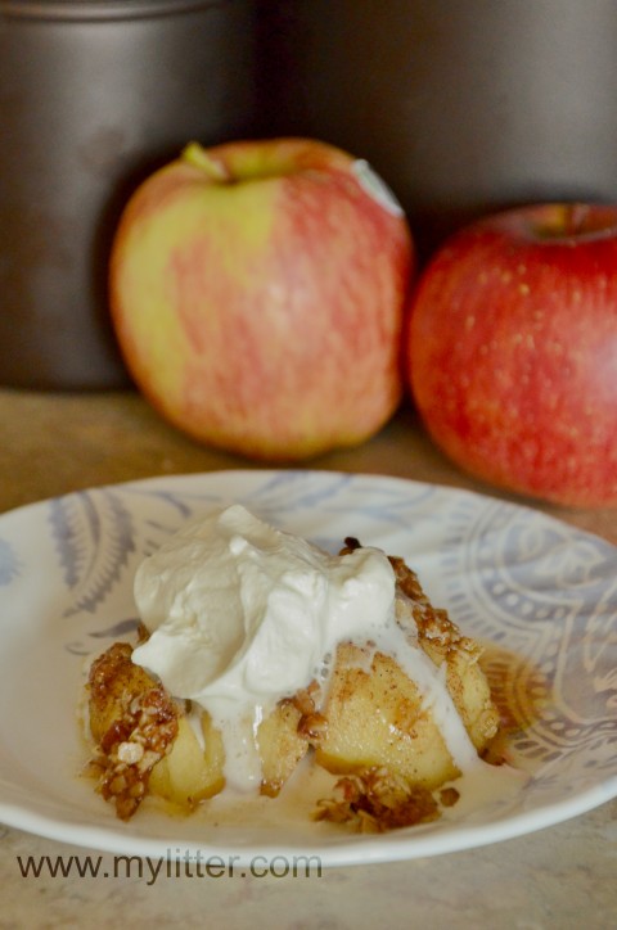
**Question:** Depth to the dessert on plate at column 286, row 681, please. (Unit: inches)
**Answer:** 15.9 in

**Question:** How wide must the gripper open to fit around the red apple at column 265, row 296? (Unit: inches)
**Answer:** 3.4 in

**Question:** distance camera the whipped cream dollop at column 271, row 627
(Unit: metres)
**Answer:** 0.402 m

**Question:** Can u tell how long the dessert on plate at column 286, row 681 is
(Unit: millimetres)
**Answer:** 84 mm

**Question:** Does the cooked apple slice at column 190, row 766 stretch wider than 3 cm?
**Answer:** no

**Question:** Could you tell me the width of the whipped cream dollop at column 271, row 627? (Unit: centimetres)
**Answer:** 5.4 cm

